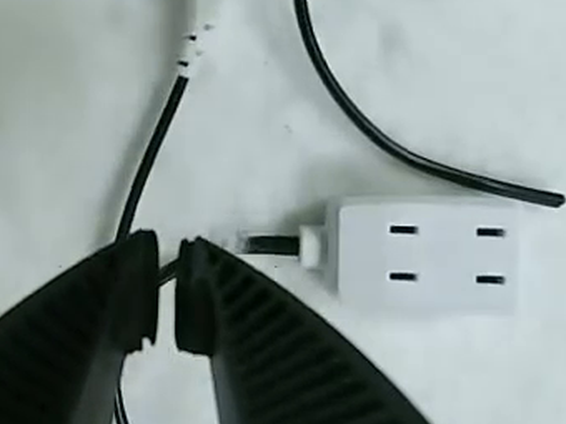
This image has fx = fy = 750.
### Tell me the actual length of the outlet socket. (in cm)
5.4 centimeters.

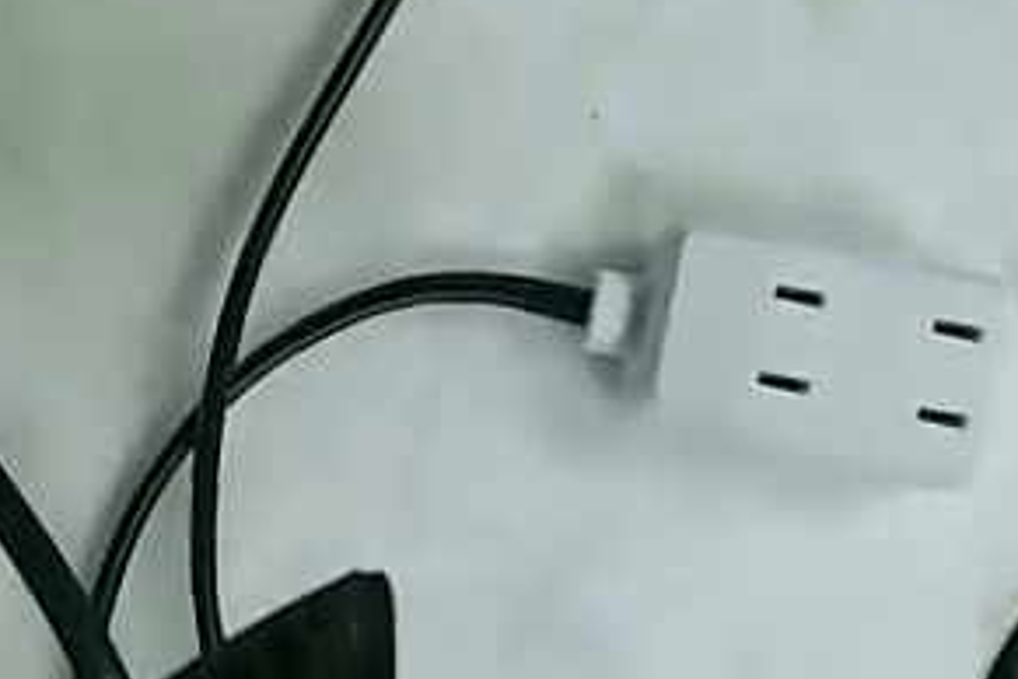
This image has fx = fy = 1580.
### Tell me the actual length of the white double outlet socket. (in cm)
5.3 centimeters.

